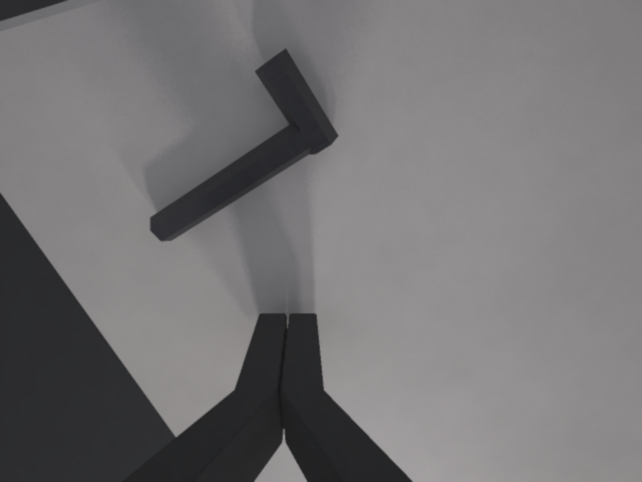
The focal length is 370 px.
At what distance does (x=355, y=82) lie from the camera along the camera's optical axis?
8.2 centimetres

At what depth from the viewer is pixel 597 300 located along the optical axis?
111 mm

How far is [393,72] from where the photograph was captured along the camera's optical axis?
0.08m

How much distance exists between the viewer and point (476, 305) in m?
0.11

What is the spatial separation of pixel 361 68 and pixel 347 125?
0.01 m

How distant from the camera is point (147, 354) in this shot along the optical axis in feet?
0.41

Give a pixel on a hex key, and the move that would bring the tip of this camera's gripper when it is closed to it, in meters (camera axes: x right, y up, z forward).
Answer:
(261,160), offset (-0.004, 0.049, -0.030)

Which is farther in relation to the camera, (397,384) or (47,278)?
(47,278)

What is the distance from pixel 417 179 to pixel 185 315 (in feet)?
0.27

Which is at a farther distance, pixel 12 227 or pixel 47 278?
pixel 47 278

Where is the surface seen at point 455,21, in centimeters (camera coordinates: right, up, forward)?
(2.8, 4.5, 7.6)

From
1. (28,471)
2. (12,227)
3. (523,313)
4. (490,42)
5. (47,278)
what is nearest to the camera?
(490,42)

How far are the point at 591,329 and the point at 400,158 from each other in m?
0.09

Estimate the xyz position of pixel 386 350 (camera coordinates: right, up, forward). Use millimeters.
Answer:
(22, -37, 123)

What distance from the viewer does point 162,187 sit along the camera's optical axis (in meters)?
0.09

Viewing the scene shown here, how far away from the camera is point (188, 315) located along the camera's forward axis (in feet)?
0.38

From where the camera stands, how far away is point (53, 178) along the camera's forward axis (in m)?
0.09
